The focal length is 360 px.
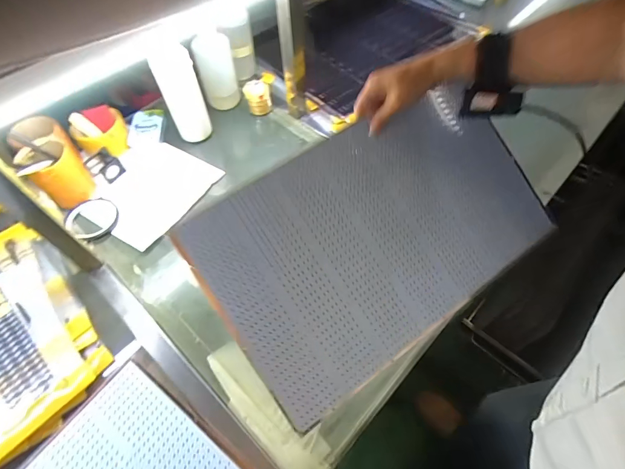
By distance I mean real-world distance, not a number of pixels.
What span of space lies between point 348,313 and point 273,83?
624 millimetres

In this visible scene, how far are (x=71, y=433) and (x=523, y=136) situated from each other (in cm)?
81.5

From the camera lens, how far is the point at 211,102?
79.1 centimetres

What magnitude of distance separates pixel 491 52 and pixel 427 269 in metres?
0.29

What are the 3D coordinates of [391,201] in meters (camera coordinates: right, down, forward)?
(0.114, -0.047, 0.512)

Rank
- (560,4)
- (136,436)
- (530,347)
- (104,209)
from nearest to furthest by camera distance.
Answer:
(136,436), (104,209), (530,347), (560,4)

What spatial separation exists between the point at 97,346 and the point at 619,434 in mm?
588

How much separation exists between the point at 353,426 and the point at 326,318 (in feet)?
0.47

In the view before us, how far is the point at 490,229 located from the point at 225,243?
404 mm

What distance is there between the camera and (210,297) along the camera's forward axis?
1.471ft

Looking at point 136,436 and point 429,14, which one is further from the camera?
point 429,14

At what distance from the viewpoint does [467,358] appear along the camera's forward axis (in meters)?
1.10

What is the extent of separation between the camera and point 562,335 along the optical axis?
1.00 metres

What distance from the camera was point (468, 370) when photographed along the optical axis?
3.590 ft

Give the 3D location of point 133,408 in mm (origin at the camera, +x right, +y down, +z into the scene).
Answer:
(-237, 231, 475)

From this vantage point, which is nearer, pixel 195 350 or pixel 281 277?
pixel 281 277

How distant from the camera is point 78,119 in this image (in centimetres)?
69.2

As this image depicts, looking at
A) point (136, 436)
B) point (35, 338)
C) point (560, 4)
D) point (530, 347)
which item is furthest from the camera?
point (560, 4)

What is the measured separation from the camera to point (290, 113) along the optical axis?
2.634ft

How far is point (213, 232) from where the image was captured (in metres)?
0.46

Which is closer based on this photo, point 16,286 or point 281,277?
point 281,277

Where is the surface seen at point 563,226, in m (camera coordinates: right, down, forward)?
(0.782, -0.024, 1.114)

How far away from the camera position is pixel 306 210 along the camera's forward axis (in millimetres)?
490
